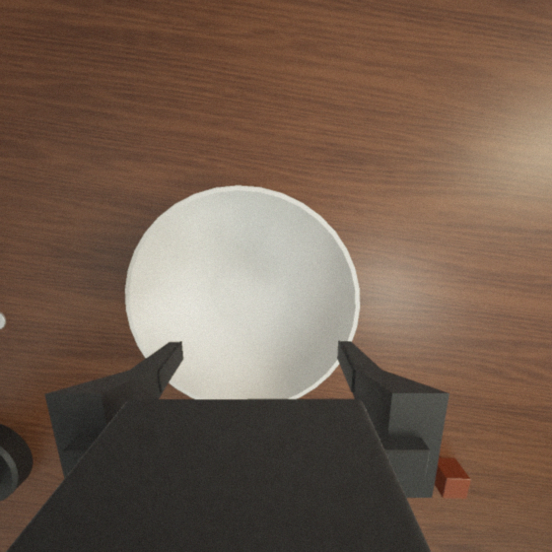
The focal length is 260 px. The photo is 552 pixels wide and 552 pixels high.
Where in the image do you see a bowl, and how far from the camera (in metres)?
(243, 294), 0.243 metres

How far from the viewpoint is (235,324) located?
9.83 inches

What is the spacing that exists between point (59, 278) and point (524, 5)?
443 millimetres

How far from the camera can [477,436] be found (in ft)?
0.918

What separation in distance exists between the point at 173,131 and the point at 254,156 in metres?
0.069

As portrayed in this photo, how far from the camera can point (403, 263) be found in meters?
0.241

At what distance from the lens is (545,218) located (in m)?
0.231

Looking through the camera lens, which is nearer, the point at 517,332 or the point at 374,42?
the point at 374,42

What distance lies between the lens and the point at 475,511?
0.301 meters

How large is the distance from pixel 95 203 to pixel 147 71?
116 millimetres

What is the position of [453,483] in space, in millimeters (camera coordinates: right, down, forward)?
(178, 208, 263)

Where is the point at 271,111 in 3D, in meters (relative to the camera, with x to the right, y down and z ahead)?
(-0.004, -0.134, 0.214)

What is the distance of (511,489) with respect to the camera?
0.966 ft

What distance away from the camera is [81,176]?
8.88 inches

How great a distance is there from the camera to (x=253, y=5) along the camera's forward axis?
19.9 cm

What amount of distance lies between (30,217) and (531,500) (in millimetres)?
596

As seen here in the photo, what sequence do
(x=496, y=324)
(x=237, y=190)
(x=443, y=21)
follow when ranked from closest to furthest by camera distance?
(x=237, y=190), (x=443, y=21), (x=496, y=324)

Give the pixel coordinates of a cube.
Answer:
(451, 479)

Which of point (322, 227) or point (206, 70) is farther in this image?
point (206, 70)
